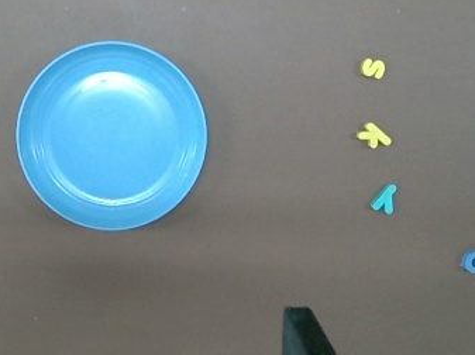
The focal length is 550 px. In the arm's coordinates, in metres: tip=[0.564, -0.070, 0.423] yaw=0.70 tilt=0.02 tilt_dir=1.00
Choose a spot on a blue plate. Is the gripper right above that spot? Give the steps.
Blue plate: pixel (112, 127)
Going straight down, the gripper lands at: (142, 138)
Gap right in the picture ≈ -0.031 m
Gap up in the picture ≈ 0.013 m
Picture right, in the arm's axes = (cos(yaw), sin(yaw)) = (cos(0.70), sin(0.70)) = (0.765, 0.644)
Picture up, in the arm's axes = (-sin(yaw), cos(yaw)) = (-0.644, 0.765)
Move = gap right × picture right + gap up × picture up = -0.031 × (0.765, 0.644) + 0.013 × (-0.644, 0.765) = (-0.032, -0.010) m
Goal = tip + move = (0.564, -0.070) + (-0.032, -0.010) = (0.532, -0.080) m
Distance to move = √((-0.032)² + (-0.010)²) = 0.034 m
Lined up (within 0.02 m)? 0.034 ≥ 0.02, so no
